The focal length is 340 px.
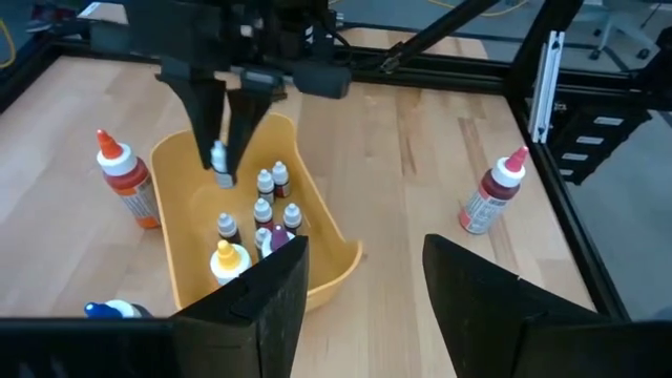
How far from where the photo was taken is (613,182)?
1.616m

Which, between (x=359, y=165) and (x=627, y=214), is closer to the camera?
(x=359, y=165)

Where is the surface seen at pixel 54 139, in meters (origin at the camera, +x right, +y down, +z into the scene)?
(-0.356, -0.067, 0.420)

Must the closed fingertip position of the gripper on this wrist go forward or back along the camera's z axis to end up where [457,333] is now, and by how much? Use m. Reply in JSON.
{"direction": "back", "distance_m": 0.026}

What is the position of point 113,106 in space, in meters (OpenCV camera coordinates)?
(-0.311, -0.119, 0.465)

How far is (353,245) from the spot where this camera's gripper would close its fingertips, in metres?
0.178

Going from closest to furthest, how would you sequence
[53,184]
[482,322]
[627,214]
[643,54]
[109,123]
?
[482,322], [53,184], [109,123], [627,214], [643,54]

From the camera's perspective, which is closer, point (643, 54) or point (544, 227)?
point (544, 227)

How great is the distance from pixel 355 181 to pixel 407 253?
11.1 centimetres

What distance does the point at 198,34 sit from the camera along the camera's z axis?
7.09 inches

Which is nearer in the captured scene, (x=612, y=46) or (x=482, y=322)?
(x=482, y=322)

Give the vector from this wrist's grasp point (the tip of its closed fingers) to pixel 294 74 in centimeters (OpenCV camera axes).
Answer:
(-4.0, -9.8, 11.7)

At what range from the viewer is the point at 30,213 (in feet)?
1.163

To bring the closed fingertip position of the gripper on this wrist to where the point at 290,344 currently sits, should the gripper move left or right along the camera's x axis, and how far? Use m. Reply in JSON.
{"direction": "left", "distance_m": 0.022}

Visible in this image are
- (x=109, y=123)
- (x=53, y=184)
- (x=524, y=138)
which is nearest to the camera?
(x=53, y=184)

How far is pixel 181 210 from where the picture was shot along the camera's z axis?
0.339m

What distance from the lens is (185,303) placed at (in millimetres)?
244

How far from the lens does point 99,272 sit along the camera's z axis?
32.3cm

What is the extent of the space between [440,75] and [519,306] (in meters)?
0.553

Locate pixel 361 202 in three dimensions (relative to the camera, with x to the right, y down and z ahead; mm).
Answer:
(26, 11, 400)

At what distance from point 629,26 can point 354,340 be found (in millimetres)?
3178

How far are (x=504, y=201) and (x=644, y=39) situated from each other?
2934mm

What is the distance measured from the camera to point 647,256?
1361 millimetres

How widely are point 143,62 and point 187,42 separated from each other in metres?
0.433

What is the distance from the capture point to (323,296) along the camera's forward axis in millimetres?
282

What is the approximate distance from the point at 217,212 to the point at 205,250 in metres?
0.046

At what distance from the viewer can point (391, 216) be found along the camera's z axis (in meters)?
0.391
